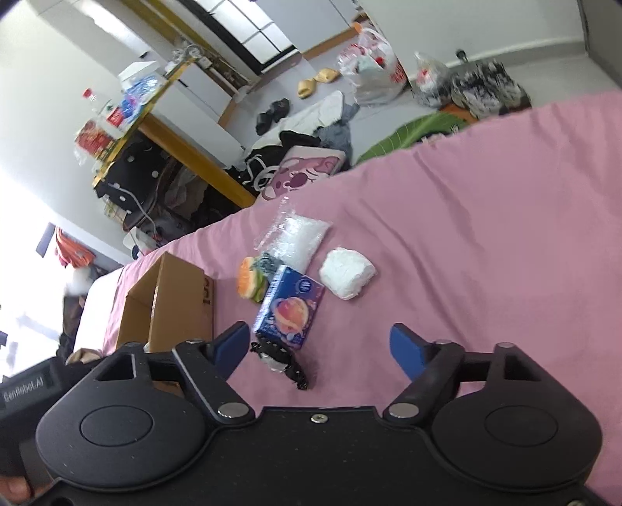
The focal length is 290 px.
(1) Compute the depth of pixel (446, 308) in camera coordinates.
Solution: 206 mm
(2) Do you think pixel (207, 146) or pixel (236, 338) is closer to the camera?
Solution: Pixel (236, 338)
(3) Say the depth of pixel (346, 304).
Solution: 266 mm
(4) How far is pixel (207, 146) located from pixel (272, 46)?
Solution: 1677 mm
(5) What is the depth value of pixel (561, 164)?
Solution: 177 mm
